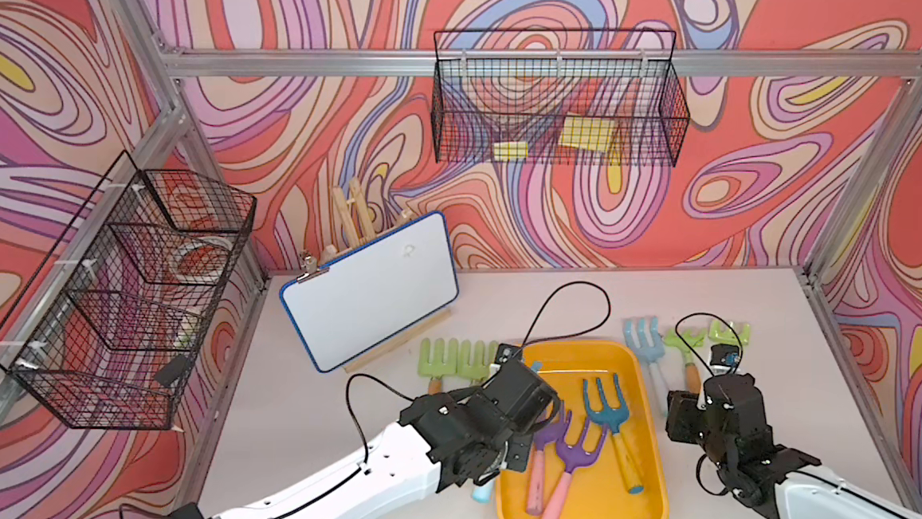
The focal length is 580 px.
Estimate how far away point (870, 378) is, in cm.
110.1
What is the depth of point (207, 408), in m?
1.070
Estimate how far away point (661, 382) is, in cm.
103.8
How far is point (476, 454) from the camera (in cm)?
53.9
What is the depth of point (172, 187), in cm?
95.6
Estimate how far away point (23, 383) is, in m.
0.624
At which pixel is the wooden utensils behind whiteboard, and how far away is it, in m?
(349, 220), 0.907 m
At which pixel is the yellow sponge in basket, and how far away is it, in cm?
(594, 134), 91.4 cm
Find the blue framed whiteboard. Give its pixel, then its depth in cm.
(387, 274), 92.8 cm
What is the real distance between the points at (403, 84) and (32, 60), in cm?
48.5
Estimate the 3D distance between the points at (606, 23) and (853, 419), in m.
0.780
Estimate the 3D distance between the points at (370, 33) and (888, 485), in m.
1.082
